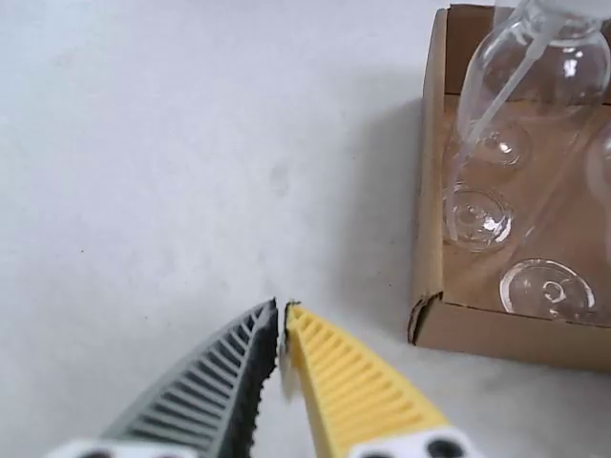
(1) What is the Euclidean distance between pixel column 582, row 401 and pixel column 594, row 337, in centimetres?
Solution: 3.3 cm.
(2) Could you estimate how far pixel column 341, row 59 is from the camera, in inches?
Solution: 10.6 in.
